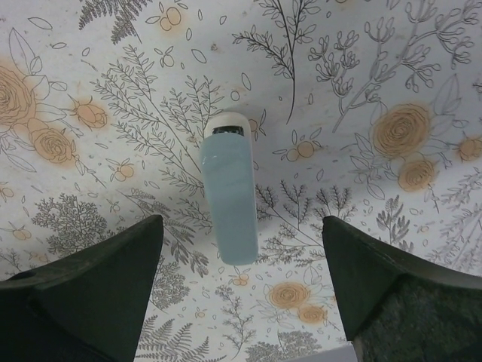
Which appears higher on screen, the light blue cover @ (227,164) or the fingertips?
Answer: the light blue cover @ (227,164)
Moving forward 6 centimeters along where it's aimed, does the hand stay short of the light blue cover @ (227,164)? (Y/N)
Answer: N
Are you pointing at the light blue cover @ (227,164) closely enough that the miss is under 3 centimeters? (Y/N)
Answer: Y
